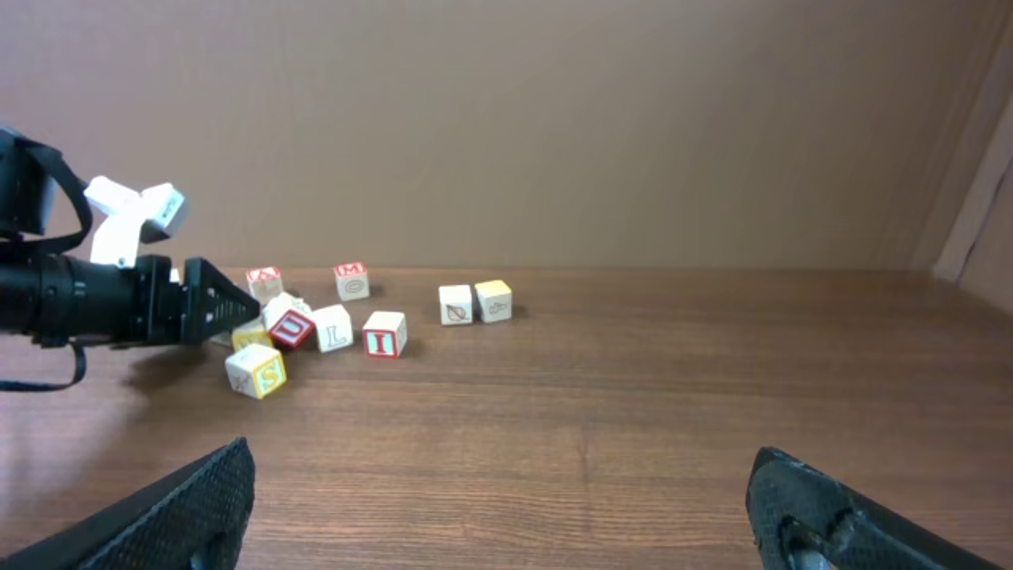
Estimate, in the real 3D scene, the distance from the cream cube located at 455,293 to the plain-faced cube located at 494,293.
Roughly 0.039 m
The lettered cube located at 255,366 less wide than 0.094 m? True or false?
True
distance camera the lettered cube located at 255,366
Roughly 0.392 m
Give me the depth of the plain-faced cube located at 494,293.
Roughly 0.506 m
